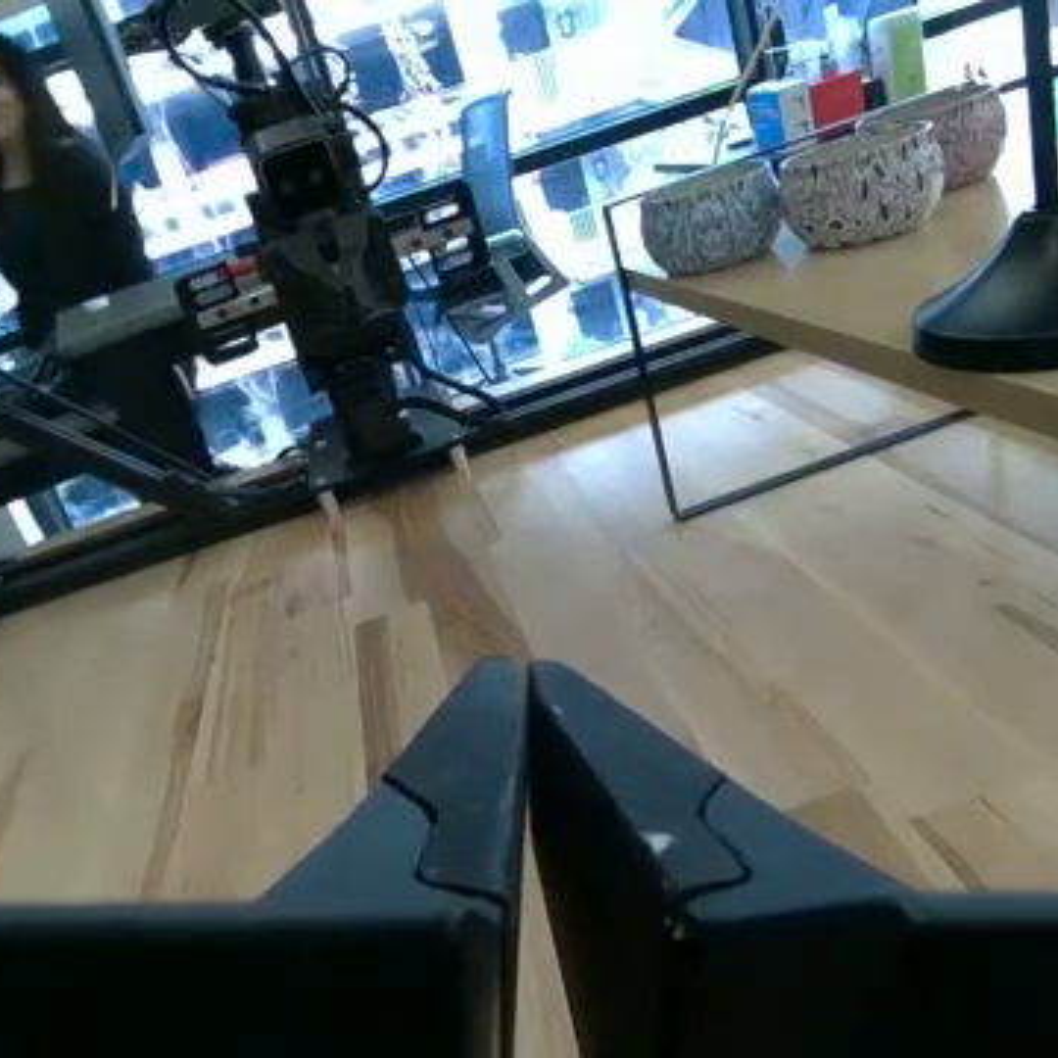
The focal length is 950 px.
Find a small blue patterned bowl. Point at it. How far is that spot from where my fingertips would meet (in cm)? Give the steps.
Where the fingertips would meet: pixel (539, 695), depth ≈ 10.9 cm
Small blue patterned bowl: pixel (709, 216), depth ≈ 42.5 cm
Ahead = object depth − fingertip depth = 42.5 − 10.9 = 31.6 cm
Right of the fingertips ≈ 10.7 cm
Down from the fingertips ≈ -16.1 cm
Distance = √(ahead² + right² + down²) = √(31.6² + 10.7² + (-16.1)²) = 37.0 cm
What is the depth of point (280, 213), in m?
0.594
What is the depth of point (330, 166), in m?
0.578
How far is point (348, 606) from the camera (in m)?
0.590
